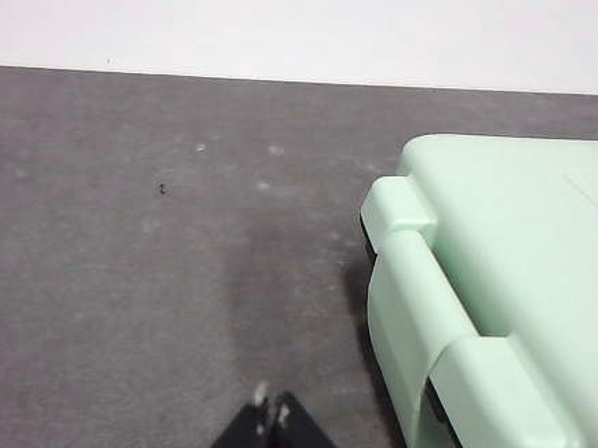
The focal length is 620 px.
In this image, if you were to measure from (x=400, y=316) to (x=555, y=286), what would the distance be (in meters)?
0.06

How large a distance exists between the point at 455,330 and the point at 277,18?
52.6cm

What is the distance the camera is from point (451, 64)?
0.73 m

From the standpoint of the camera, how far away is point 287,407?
0.361 ft

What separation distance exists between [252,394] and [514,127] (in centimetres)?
46.3

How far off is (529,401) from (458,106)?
1.764ft

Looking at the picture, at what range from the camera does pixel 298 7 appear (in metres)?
0.67

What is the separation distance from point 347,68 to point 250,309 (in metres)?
0.44

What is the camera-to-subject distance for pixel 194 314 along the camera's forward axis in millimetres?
329

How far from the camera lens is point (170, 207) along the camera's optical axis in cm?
42.9

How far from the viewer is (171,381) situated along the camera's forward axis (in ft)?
0.93

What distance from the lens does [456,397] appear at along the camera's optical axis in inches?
7.92

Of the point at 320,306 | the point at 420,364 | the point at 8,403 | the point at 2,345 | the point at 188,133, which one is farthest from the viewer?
the point at 188,133

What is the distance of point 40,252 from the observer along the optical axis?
363 mm

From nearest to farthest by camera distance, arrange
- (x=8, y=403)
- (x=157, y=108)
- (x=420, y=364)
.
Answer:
(x=420, y=364)
(x=8, y=403)
(x=157, y=108)

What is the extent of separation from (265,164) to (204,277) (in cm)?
17.1

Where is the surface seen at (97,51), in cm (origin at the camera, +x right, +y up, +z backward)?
(-21.3, 18.1, -66.7)

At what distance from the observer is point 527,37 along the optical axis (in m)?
0.72

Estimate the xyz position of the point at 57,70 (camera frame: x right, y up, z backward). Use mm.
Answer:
(-254, 160, -661)

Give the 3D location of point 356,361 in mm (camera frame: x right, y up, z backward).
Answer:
(29, -69, -310)

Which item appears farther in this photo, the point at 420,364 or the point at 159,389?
the point at 159,389

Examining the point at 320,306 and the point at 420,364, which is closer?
the point at 420,364

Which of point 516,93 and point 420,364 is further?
point 516,93
